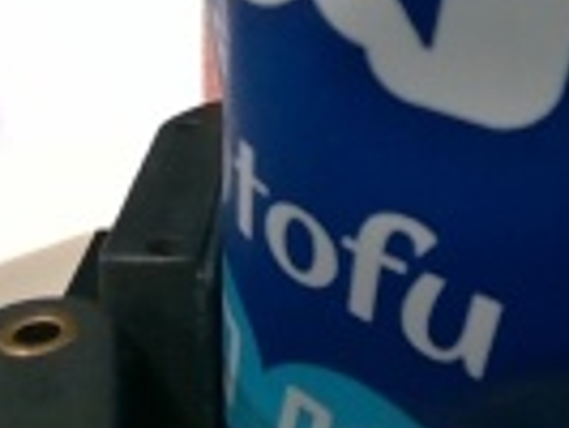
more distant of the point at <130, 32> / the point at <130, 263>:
The point at <130, 32>
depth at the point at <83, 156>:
39.3 cm
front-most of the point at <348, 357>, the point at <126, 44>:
The point at <348, 357>
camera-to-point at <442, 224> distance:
5.8 cm
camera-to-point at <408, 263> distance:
6.0 cm
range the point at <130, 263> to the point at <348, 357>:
2.3 cm
